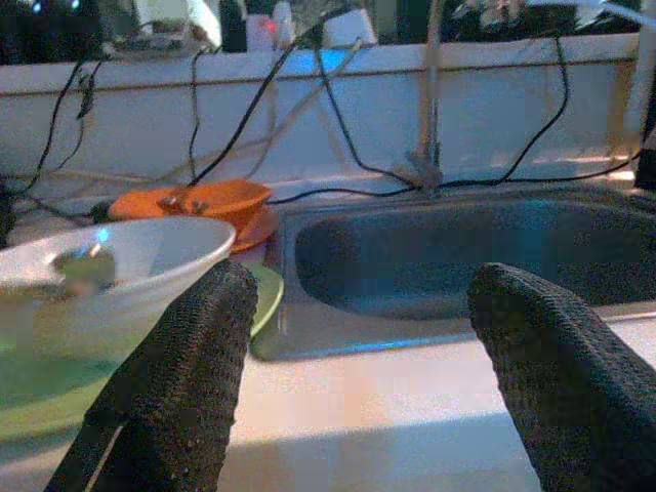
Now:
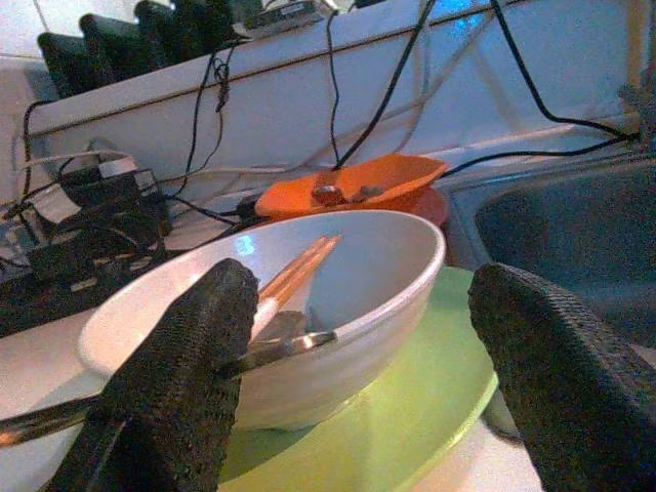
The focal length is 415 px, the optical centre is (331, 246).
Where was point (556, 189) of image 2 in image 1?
[361, 220]
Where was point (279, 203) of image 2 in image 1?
[130, 209]
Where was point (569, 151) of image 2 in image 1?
[378, 193]
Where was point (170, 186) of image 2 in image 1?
[18, 181]
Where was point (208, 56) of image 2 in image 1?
[74, 64]
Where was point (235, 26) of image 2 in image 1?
[104, 44]
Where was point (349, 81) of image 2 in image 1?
[208, 112]
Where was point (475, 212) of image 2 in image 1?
[297, 232]
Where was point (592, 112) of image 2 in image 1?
[396, 167]
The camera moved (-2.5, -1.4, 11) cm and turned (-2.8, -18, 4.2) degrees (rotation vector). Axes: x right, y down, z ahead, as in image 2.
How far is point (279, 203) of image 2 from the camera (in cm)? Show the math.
Match in image 1: (130, 209)
Lens distortion: small
Without the rotation = (130, 209) rotated by (2.8, 18, -4.2) degrees = (271, 202)
Parallax in x = 271 − 279 = -8 px, too small to triangulate
Depth ≈ 44.1 cm
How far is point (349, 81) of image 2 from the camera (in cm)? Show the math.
Match in image 1: (208, 112)
Lens distortion: small
Without the rotation = (208, 112) rotated by (2.8, 18, -4.2) degrees = (331, 100)
Parallax in y = 100 − 81 = 19 px
Pixels from centre = 100 − 246 = -146 px
Depth = (focal length × move down − pixels from centre × move ahead) ÷ parallax = (415 × (-1.4) − (-146) × 11) ÷ 19 = (-581 − (-1606)) ÷ 19 = 1025 ÷ 19 = 53.9 cm
